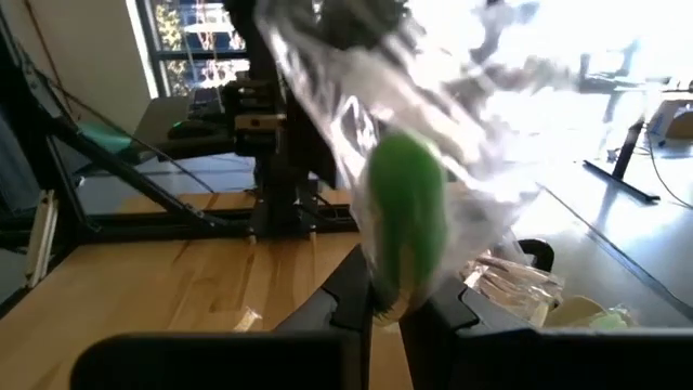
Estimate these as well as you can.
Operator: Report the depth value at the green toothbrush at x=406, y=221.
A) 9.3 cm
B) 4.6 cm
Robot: B
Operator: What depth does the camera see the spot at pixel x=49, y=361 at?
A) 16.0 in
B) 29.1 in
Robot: A
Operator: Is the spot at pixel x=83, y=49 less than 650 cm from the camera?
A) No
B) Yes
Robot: B
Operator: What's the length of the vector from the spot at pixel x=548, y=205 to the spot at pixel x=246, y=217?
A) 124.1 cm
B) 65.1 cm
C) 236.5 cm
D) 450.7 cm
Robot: C
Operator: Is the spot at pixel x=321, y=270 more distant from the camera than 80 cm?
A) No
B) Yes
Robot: A
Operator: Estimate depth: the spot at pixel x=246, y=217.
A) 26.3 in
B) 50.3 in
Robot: A
